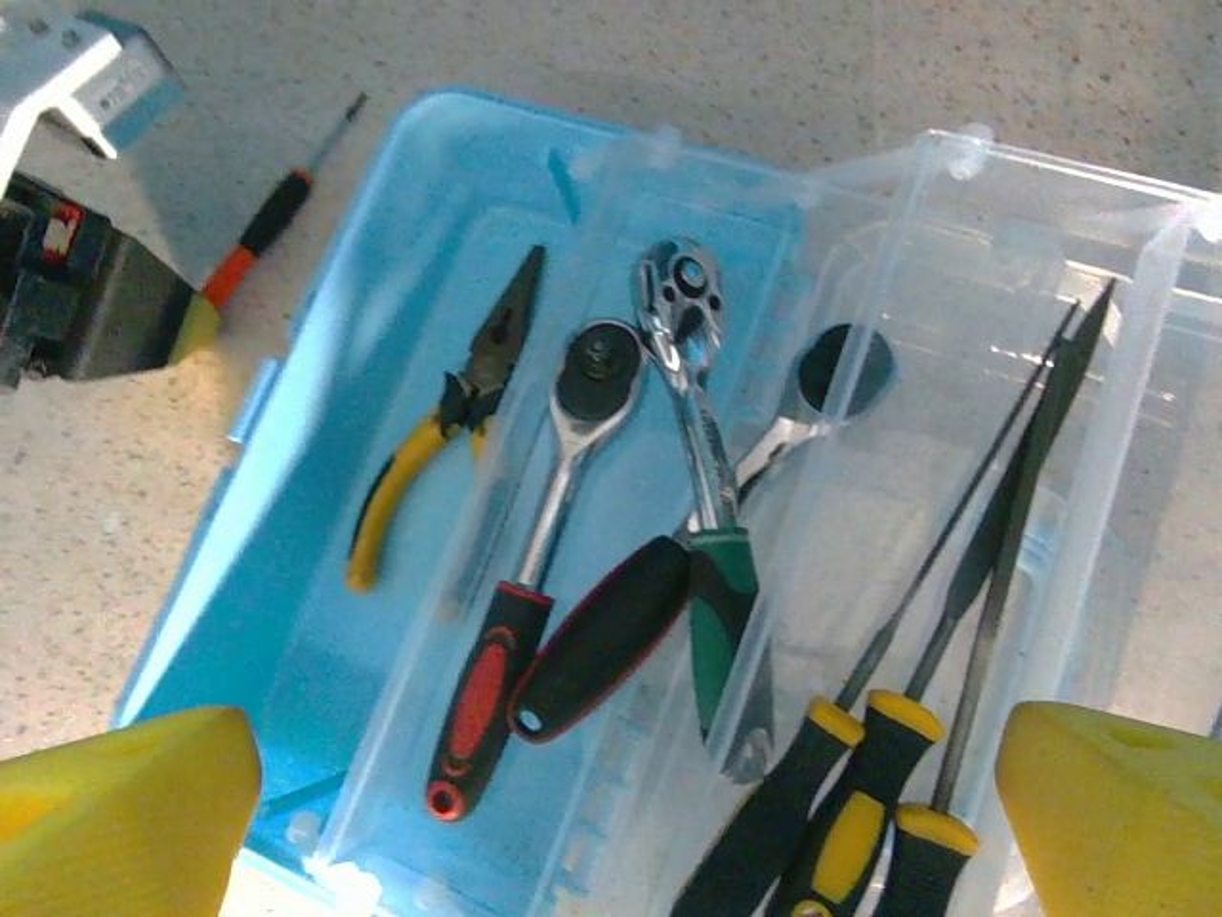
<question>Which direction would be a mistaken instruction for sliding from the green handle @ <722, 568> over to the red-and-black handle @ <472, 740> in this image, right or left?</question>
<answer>right</answer>
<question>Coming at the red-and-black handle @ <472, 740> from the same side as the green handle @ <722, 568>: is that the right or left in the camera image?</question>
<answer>right</answer>
